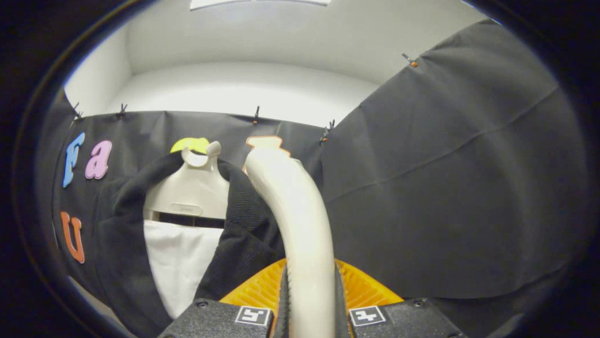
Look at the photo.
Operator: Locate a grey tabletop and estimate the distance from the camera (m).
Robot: not found
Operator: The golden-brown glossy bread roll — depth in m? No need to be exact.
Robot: not in this picture
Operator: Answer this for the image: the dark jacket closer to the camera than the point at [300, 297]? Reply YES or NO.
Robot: NO
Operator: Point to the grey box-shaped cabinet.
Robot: not in frame
